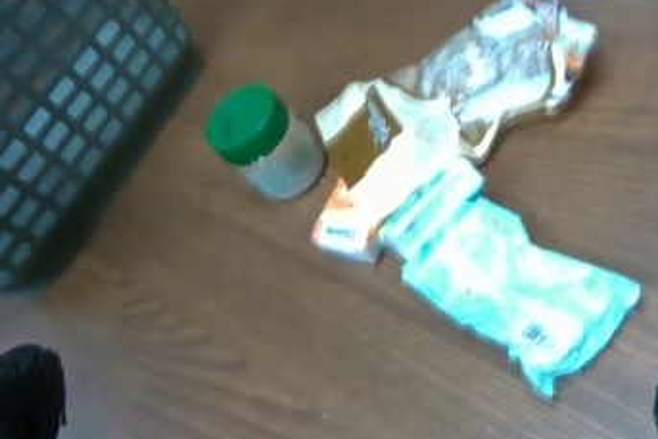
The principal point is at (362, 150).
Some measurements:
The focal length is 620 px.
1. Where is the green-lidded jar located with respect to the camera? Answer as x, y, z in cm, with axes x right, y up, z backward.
[-7.8, 1.0, -47.1]
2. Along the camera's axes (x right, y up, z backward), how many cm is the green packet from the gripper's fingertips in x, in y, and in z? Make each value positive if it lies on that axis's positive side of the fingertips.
[9.9, -5.1, -26.1]
